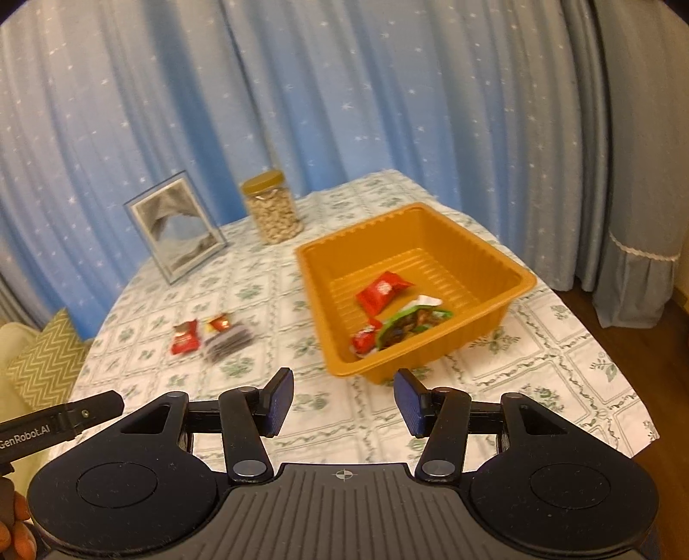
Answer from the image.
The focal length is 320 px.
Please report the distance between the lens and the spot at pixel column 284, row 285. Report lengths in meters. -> 0.524m.
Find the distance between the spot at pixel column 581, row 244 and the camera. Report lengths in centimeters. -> 113.6cm.
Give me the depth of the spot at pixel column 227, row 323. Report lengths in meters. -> 0.455m.
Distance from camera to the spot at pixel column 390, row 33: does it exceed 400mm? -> Yes.
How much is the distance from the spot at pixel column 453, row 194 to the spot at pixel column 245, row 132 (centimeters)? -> 71.3cm.
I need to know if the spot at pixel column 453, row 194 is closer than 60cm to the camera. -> No.
